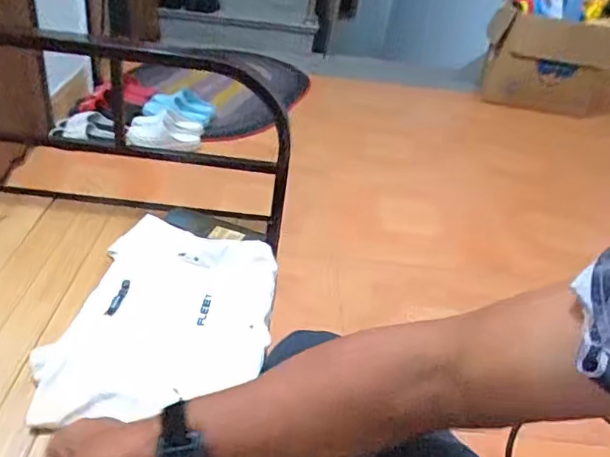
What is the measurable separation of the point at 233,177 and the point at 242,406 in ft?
1.71

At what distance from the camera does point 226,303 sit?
0.66 meters

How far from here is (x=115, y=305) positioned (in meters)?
0.63

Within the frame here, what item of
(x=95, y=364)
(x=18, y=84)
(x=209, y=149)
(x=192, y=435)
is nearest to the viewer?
(x=192, y=435)

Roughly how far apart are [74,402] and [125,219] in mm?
360

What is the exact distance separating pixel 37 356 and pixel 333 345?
1.142ft

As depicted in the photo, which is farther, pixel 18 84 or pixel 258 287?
pixel 18 84

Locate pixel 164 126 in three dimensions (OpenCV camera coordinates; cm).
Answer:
(-50.2, -36.3, 182.3)

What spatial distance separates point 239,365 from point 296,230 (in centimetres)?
90.1

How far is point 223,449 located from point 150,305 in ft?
1.00

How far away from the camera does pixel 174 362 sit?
1.856ft

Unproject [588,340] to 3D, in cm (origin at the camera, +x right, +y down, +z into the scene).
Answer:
(14.1, 5.6, 26.9)

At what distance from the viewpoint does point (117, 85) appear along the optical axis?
1.88m

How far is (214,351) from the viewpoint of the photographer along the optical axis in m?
0.59

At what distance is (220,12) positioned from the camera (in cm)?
63.6

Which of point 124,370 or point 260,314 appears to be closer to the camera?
point 124,370

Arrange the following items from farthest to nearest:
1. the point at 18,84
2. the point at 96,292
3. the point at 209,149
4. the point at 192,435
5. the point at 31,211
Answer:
the point at 209,149
the point at 18,84
the point at 31,211
the point at 96,292
the point at 192,435

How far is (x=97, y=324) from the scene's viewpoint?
0.60m

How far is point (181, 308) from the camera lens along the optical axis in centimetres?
64.1

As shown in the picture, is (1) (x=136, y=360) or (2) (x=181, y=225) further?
(2) (x=181, y=225)

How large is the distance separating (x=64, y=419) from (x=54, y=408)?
0.049 ft

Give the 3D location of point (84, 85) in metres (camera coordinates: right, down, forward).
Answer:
(-0.920, -0.595, 2.117)

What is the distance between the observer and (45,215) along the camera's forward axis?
77.8 cm
